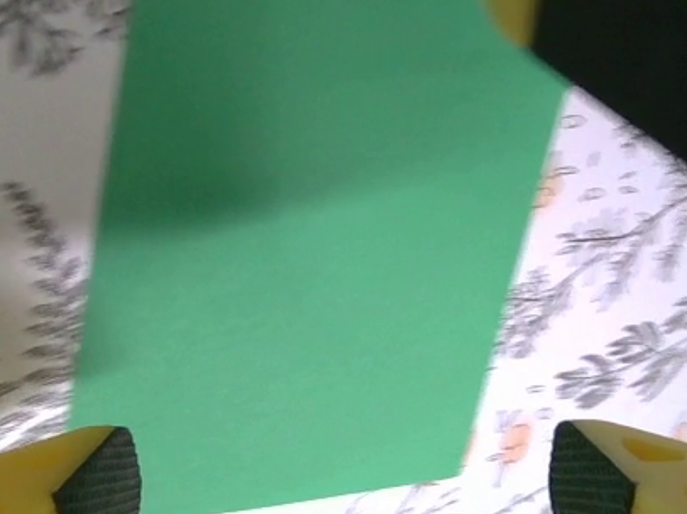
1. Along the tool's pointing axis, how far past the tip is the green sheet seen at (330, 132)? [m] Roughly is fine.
0.04 meters
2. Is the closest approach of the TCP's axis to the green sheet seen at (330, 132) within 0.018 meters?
Nope
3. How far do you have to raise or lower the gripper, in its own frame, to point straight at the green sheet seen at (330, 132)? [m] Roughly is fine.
Up by 0.03 meters
